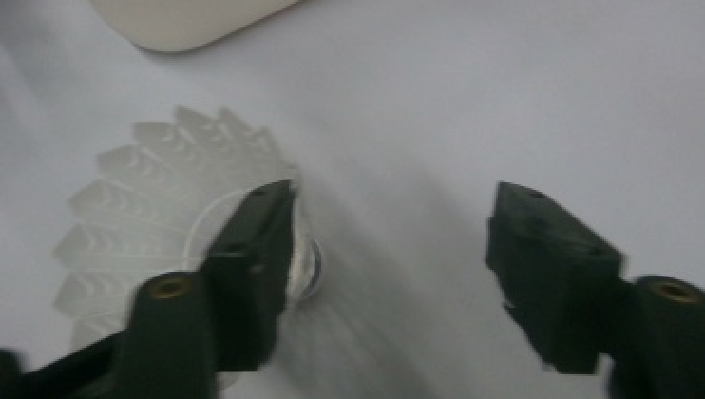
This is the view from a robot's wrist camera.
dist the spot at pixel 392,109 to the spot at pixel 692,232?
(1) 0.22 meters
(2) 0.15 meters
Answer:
(2)
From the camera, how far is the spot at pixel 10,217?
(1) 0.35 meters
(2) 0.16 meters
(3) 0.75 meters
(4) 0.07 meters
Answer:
(2)
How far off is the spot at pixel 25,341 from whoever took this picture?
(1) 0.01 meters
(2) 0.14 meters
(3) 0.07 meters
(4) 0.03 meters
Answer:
(2)
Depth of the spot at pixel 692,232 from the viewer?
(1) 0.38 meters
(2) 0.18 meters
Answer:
(2)
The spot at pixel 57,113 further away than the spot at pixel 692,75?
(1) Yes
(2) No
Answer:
(2)
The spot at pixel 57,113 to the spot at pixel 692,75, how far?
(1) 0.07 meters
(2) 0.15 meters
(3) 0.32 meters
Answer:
(3)
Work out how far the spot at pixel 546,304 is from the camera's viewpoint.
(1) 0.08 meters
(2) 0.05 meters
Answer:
(1)
